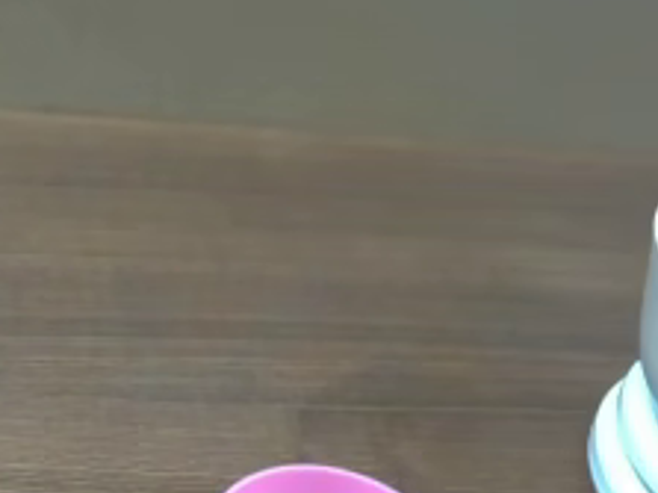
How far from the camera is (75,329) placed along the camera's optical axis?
399 millimetres

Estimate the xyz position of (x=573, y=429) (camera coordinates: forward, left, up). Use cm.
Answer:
(40.9, -9.4, -7.3)

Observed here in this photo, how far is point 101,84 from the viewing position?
593mm

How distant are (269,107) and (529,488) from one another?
327 mm

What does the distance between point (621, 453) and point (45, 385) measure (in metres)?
0.212

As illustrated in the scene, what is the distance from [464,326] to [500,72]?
0.783 feet

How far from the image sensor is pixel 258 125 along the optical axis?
0.621 metres

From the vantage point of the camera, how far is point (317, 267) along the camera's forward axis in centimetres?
47.9

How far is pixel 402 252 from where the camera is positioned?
50.9 centimetres

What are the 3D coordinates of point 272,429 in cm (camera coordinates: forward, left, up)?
(37.1, 2.3, -7.0)

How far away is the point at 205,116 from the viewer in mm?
617

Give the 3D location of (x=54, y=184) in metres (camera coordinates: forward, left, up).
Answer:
(0.504, 0.150, 0.034)

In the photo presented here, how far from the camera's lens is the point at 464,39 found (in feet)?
2.046

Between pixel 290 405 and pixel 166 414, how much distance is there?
51 mm

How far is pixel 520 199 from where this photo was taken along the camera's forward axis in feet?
1.923

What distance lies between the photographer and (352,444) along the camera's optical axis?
372 millimetres
